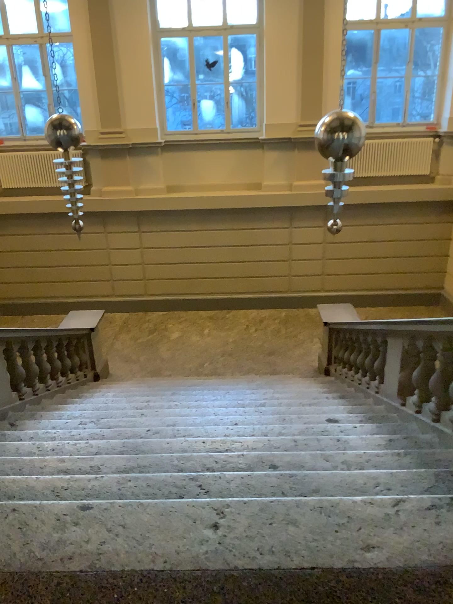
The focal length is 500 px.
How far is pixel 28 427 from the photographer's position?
367 cm

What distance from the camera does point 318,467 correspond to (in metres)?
2.54

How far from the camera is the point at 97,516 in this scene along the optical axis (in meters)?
2.02

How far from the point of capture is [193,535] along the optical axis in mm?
1900

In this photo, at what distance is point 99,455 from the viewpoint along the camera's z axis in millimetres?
2863

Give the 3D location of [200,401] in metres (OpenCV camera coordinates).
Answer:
(-0.23, 0.99, 4.68)

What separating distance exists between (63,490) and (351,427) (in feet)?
6.39

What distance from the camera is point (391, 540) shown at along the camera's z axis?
1.85 m

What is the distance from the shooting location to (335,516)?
6.50 ft

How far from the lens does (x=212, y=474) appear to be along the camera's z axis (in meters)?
2.50

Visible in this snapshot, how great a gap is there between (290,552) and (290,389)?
3203 millimetres

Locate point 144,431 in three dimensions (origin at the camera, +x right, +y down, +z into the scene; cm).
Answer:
(-57, 95, 348)

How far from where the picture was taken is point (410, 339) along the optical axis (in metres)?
3.75

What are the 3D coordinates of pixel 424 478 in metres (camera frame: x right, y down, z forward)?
(0.93, 0.86, 2.33)

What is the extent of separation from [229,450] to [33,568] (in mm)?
1362

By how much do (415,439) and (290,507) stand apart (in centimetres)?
129
